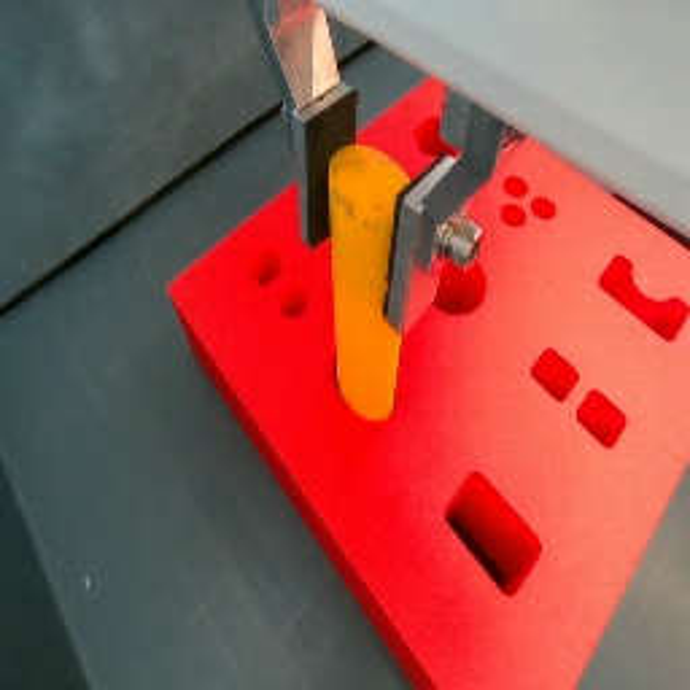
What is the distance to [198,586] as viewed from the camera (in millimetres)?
214

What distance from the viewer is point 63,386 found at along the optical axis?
0.264m

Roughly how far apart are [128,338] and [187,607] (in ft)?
0.458

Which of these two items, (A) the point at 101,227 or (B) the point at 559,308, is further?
(A) the point at 101,227

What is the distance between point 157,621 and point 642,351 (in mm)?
261

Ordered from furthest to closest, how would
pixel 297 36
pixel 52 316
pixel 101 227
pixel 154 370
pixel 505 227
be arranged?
1. pixel 101 227
2. pixel 52 316
3. pixel 154 370
4. pixel 505 227
5. pixel 297 36

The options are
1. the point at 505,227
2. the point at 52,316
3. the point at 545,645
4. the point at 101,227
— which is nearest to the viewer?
the point at 545,645

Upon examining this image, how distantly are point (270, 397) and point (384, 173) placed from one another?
0.101 meters

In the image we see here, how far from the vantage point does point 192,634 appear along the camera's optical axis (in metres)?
0.204

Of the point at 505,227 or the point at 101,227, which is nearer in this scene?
the point at 505,227

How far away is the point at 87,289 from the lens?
0.977 ft

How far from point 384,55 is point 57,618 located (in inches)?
16.68

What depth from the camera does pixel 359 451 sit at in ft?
0.624

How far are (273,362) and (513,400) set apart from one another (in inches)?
4.59

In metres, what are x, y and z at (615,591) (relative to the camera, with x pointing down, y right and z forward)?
(0.072, 0.109, 0.163)

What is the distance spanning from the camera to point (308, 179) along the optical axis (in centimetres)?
14.1

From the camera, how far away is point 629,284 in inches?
9.14

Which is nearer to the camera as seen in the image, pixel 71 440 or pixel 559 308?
pixel 559 308

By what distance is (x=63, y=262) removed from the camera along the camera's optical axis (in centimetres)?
30.9

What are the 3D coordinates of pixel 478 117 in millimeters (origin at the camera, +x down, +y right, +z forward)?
(-44, 36, 106)

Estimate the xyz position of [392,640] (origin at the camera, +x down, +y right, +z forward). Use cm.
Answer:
(9.4, 2.4, 18.0)

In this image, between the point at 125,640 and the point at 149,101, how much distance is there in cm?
27.9

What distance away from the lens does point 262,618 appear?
0.207 meters
